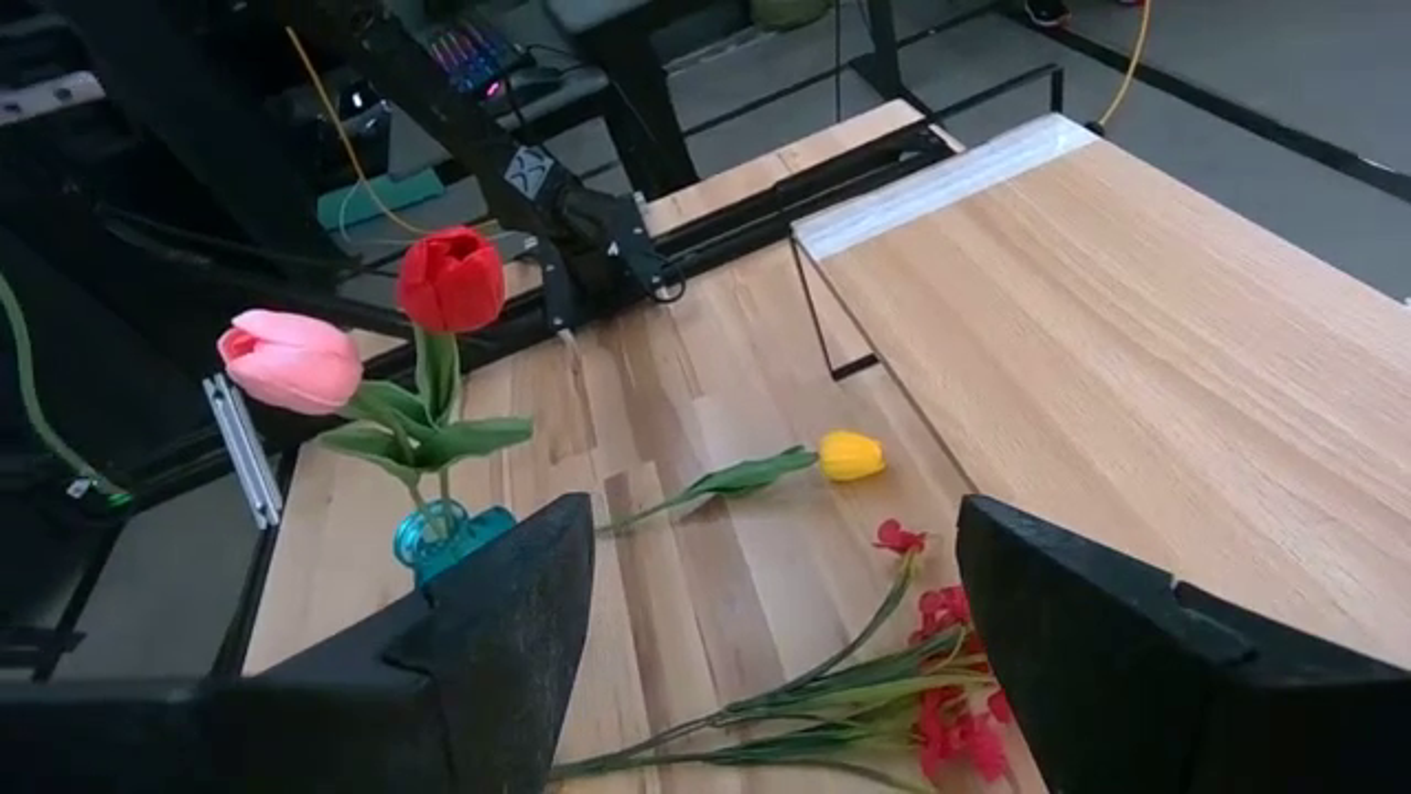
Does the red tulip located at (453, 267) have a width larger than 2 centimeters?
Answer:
Yes.
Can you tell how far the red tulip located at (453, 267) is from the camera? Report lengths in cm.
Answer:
21.7 centimeters or so.
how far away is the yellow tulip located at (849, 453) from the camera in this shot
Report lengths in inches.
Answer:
About 19.4 inches from the camera.
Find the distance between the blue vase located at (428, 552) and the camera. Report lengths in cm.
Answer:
It's 42.2 centimeters away.
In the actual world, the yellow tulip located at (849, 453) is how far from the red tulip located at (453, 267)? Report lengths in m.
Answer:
About 0.333 meters apart.
